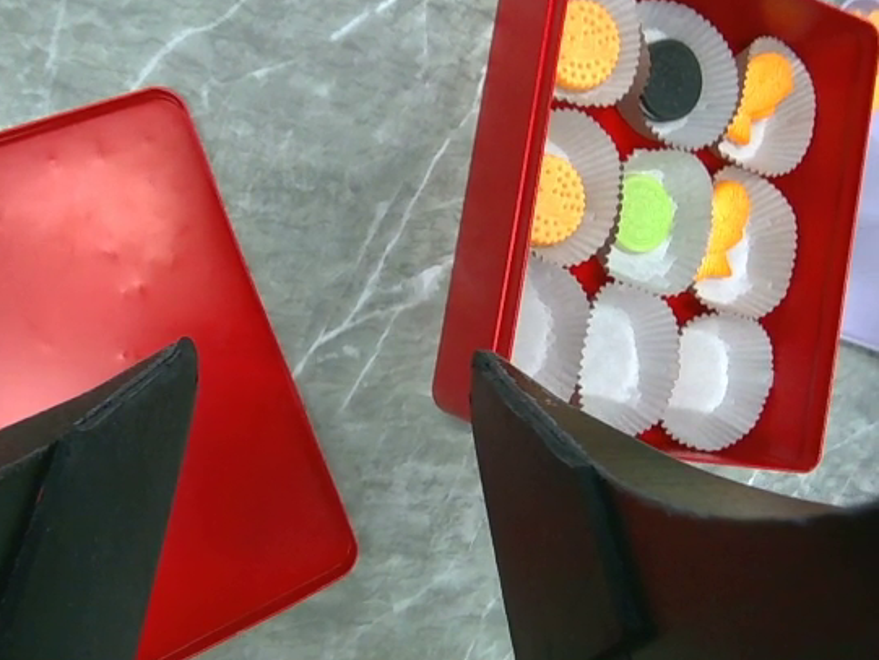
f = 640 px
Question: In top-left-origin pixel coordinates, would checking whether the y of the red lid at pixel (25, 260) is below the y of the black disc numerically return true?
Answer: No.

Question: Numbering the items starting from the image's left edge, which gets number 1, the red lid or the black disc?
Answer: The red lid.

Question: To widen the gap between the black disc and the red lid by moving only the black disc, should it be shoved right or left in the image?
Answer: Right.

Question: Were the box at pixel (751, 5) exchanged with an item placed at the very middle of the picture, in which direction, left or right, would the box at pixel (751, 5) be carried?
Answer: Left.

